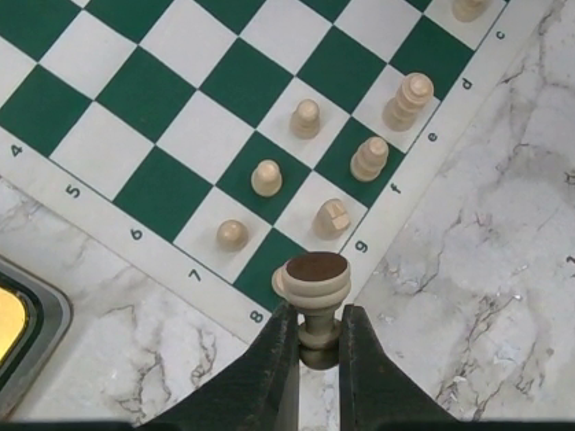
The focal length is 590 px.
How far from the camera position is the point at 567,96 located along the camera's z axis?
0.333 metres

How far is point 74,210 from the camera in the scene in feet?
1.025

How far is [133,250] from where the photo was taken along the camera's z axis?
0.310m

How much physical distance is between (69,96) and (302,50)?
124 mm

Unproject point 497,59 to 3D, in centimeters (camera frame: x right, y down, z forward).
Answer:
(12.1, -8.9, 33.3)

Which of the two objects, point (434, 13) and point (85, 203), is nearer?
point (85, 203)

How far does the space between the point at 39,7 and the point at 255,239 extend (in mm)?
165

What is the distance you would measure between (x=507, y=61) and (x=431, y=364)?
177mm

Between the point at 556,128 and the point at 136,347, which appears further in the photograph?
the point at 556,128

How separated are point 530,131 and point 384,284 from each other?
0.122 meters

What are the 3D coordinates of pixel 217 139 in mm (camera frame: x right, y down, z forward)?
(-36, -40, 320)

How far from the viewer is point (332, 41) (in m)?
0.331

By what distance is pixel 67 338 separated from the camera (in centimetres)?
30.4

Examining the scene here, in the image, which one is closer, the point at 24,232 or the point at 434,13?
the point at 24,232

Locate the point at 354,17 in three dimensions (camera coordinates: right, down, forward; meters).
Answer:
(0.038, -0.110, 0.334)

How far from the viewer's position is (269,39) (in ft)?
1.082

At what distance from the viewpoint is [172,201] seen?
31.5cm

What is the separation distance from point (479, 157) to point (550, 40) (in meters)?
0.085

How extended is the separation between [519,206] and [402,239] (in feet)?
0.230

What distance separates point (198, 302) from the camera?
30.7 cm

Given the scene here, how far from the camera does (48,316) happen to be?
26.9 centimetres
